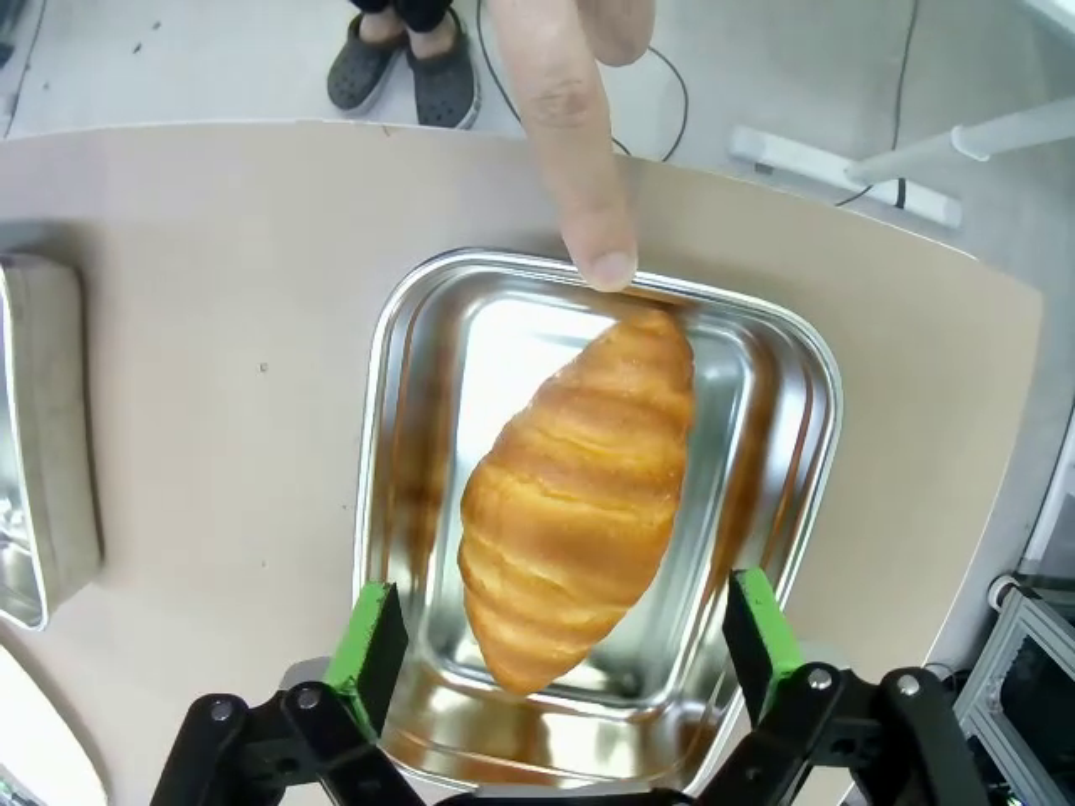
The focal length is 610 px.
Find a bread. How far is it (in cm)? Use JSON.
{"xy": [573, 496], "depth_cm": 16.0}
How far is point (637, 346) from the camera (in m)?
0.161
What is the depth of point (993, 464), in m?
0.201
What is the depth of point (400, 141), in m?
0.196
